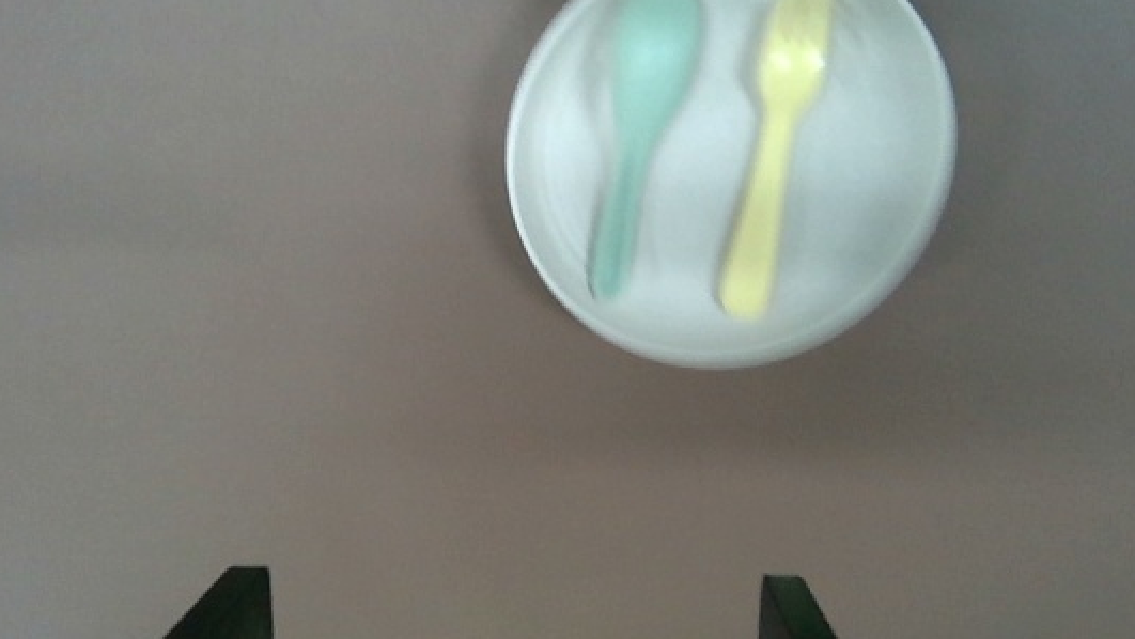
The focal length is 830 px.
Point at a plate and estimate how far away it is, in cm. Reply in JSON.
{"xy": [877, 137], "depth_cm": 38.5}
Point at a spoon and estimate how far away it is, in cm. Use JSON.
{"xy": [659, 20], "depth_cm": 35.0}
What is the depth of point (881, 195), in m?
0.40
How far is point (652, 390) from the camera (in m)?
0.45
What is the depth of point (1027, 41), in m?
0.37
